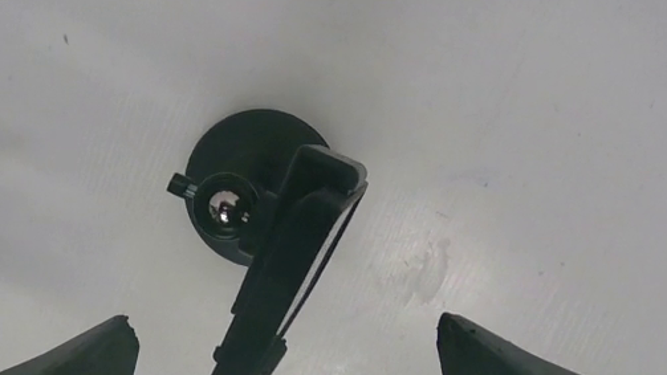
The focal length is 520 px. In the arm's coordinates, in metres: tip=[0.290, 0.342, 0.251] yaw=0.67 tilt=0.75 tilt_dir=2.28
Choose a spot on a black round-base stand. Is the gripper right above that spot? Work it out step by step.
Black round-base stand: at (240, 162)
Where the gripper would land: (287, 318)
Error right in the picture ≈ -0.044 m
Error up in the picture ≈ 0.059 m
Picture right, in the arm's axes = (cos(yaw), sin(yaw)) = (cos(0.67), sin(0.67)) = (0.784, 0.621)
Picture up, in the arm's axes = (-sin(yaw), cos(yaw)) = (-0.621, 0.784)
Move = error right · picture right + error up · picture up = -0.044 · (0.784, 0.621) + 0.059 · (-0.621, 0.784) = (-0.071, 0.019) m
Target = tip + move = (0.290, 0.342) + (-0.071, 0.019) = (0.219, 0.361) m
Distance to move = √((-0.071)² + 0.019²) = 0.073 m
Lined up (within 0.02 m)? 0.073 ≥ 0.02, so no
